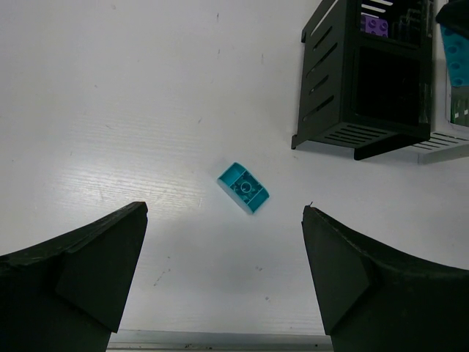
Please estimate how far the black box @ column 365, row 100 lies ahead of the gripper tips along its pointing axis. Tell me briefly.

Something like 22.8 centimeters.

Please estimate how far the purple lego @ column 374, row 26 lies ahead of the gripper tips along its pointing axis. Tell me briefly.

Something like 29.5 centimeters.

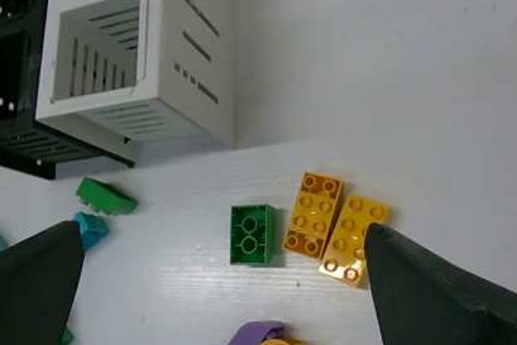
Please estimate how far the white slatted container @ column 147, row 77 lies ahead of the gripper tips along its pointing axis. Tell me briefly.

Something like 18.0 centimeters.

Please estimate how far the yellow brick @ column 344, row 258 lies ahead of the gripper tips along its pointing axis. Tell me briefly.

Something like 10.4 centimeters.

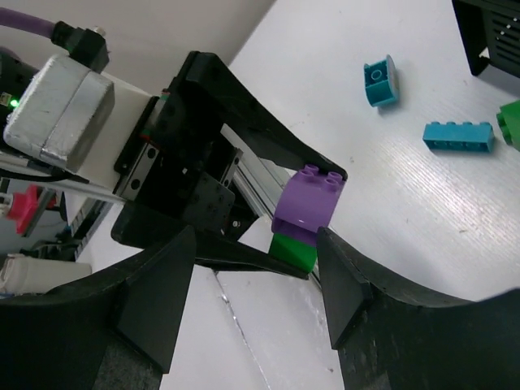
Please estimate how far the green square lego @ column 288, row 249 lies ahead of the gripper tips along its pointing axis. Tell me briefly.

Something like 2.4 centimeters.

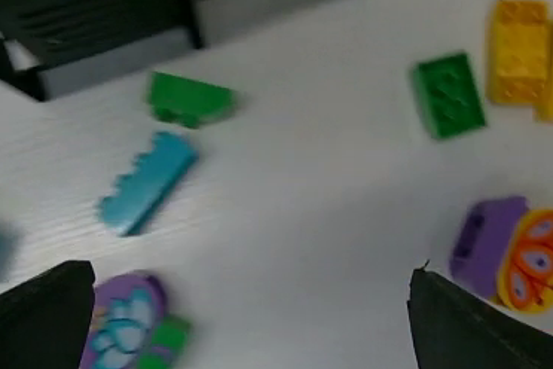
Please estimate how far the yellow brick @ column 519, row 20 lies ahead of the gripper tips along its pointing axis. Tell me briefly.

Something like 23.2 centimeters.

